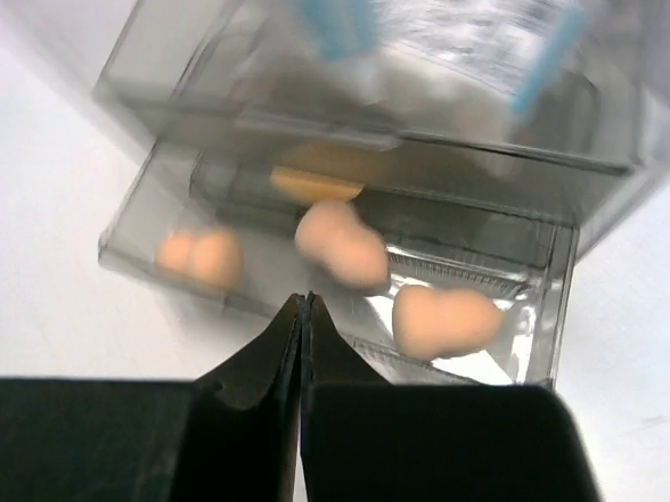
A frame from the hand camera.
Can you measure point (534, 261) to point (47, 475) in inches? -> distance from point (534, 261) to point (47, 475) is roughly 12.6 inches
Of the two, point (162, 11) and point (413, 223), which is closest to the camera? -> When point (162, 11) and point (413, 223) are compared by distance to the camera, the closer is point (413, 223).
Depth estimate for point (47, 475), please. Measure in inches. -> The depth of point (47, 475) is 1.1 inches.
Which is nearer to the camera, would you say: point (534, 261) or point (168, 164)? -> Point (534, 261) and point (168, 164) differ in depth, and the closer of them is point (534, 261).
